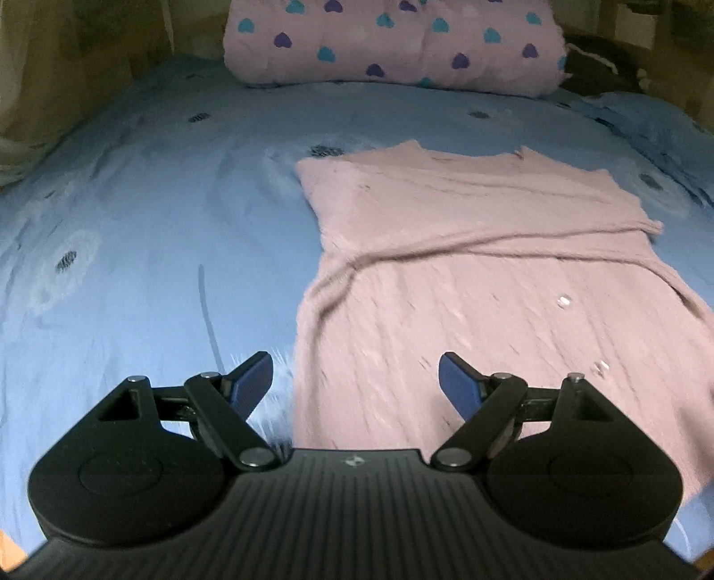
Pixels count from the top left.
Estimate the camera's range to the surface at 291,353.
Roughly 8.9 inches.
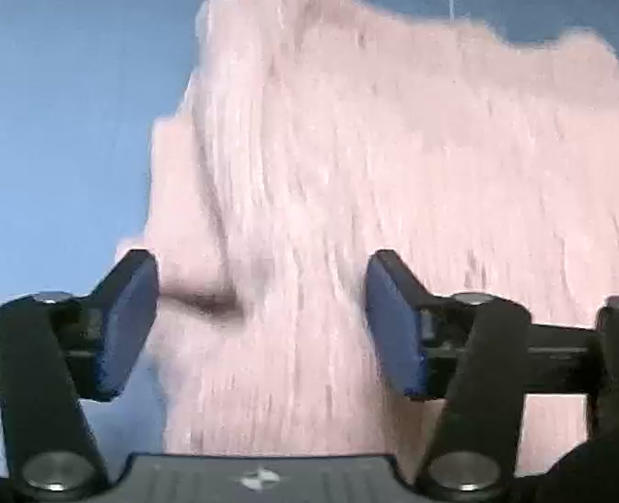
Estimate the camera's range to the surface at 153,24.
Roughly 12.1 inches.
